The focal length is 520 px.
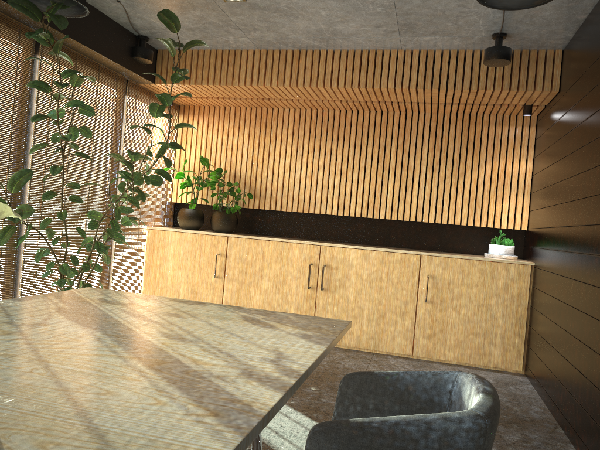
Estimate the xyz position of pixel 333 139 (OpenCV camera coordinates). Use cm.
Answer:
(46, -117, 706)

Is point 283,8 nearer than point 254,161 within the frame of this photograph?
Yes

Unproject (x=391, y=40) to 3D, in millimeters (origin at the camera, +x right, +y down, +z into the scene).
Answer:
(967, -1950, 5482)

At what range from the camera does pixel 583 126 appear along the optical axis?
14.2ft

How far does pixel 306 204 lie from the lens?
7135 mm

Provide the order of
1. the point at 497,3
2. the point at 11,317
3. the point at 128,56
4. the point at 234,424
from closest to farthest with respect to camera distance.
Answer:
1. the point at 234,424
2. the point at 11,317
3. the point at 497,3
4. the point at 128,56

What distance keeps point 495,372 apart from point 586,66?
3.34 meters

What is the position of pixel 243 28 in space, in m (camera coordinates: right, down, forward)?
(-0.60, -2.08, 5.51)

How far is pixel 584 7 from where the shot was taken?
172 inches

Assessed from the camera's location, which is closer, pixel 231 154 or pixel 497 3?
pixel 497 3

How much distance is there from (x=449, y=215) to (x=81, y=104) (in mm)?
4491

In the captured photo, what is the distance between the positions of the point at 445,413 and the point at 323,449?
16.3 inches

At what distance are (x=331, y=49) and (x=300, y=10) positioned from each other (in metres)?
1.07

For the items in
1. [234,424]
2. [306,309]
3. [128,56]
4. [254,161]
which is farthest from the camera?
[254,161]

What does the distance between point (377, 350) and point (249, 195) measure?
2686mm

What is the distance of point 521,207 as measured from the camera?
21.2 feet

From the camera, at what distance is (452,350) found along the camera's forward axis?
6055 millimetres

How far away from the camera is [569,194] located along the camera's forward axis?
4.62 meters

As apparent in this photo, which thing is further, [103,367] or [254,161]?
[254,161]

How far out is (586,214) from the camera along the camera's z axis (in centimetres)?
405

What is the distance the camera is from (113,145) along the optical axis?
6.31 m

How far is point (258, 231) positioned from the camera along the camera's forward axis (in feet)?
24.6

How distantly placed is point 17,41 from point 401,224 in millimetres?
4846
